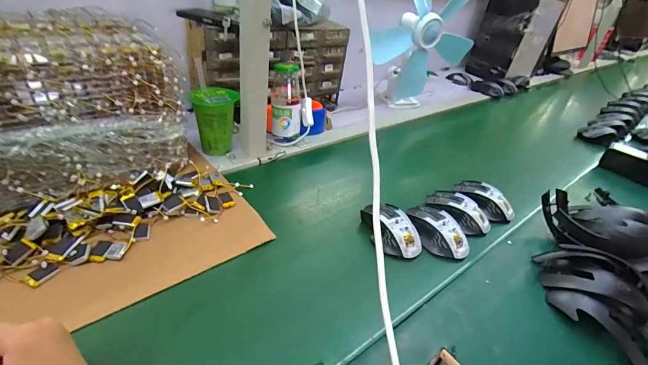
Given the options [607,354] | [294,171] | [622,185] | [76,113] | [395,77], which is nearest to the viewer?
[607,354]

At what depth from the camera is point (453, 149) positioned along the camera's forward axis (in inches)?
51.69

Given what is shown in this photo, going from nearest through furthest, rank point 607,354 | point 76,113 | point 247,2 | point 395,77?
point 607,354 < point 76,113 < point 247,2 < point 395,77

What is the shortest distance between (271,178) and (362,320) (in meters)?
0.339

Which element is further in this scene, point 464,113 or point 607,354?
point 464,113

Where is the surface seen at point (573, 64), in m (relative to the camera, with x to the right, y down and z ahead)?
(1.501, -0.710, 2.068)

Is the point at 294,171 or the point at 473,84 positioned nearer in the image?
the point at 294,171

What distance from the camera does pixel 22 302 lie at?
39.6 centimetres

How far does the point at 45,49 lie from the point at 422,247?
608mm

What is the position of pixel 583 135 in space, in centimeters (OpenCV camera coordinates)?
(78.5, -14.1, 104.0)

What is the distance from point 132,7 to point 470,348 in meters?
0.820

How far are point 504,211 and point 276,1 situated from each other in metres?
0.602

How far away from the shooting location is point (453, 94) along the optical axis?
50.83 inches

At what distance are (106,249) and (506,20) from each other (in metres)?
1.586

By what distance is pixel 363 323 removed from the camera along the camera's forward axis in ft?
1.418

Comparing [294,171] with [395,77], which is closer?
[294,171]

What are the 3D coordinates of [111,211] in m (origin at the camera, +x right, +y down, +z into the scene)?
(-0.317, 0.044, 0.511)

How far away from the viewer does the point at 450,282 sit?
1.627ft

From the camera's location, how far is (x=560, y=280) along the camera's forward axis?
0.503 m

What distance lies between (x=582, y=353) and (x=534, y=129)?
231.7cm

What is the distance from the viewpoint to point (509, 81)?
1.381 metres

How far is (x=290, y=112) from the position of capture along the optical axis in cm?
73.4

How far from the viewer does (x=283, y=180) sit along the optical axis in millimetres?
674
